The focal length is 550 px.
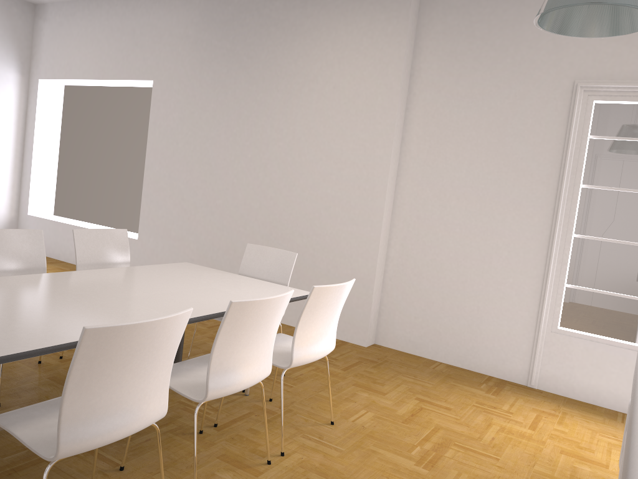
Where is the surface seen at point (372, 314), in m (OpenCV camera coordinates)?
(0.50, 0.82, 5.20)

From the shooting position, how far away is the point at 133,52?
6815mm

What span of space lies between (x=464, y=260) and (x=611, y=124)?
5.22ft

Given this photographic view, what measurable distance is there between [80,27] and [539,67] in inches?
230

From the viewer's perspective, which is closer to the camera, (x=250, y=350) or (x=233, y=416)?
(x=250, y=350)

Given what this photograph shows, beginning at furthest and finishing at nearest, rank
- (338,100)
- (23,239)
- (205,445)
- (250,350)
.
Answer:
(338,100), (23,239), (205,445), (250,350)

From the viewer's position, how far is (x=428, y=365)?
4868 mm

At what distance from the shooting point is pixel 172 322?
2007 millimetres

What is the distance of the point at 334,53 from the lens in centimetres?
535

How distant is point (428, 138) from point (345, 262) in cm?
139

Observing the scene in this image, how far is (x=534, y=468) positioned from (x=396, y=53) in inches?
139

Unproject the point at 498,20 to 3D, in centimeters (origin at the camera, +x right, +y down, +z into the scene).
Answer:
(154, -177, 473)

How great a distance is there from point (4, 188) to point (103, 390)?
281 inches

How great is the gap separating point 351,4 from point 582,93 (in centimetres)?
225

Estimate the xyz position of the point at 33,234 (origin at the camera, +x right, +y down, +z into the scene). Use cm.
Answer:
(-190, 4, 369)

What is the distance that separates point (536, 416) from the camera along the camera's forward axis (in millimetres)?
3953

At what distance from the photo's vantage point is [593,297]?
4.41 metres

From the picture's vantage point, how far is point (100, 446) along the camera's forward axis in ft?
6.26

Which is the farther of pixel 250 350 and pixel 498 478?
pixel 498 478

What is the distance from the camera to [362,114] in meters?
5.20

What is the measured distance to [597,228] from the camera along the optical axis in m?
4.39

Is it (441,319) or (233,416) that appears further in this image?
(441,319)

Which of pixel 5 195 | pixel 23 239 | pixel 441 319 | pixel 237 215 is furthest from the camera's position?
pixel 5 195
